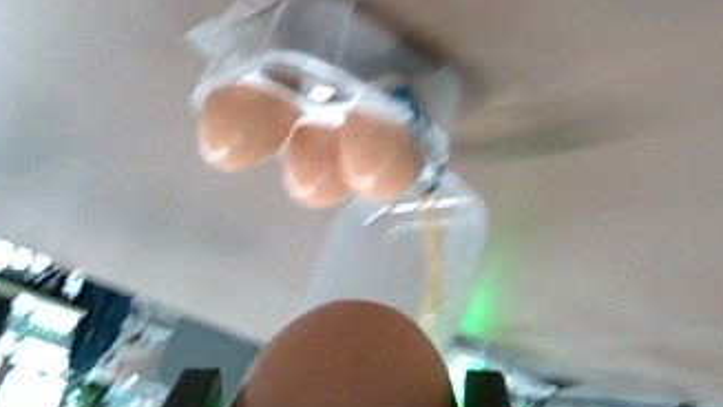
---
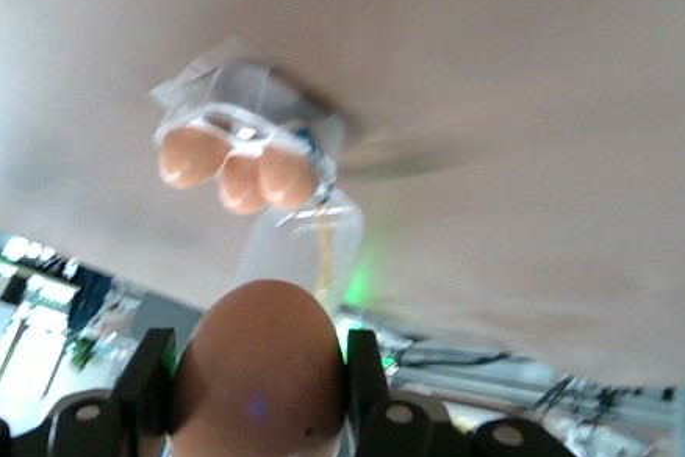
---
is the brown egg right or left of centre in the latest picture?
left
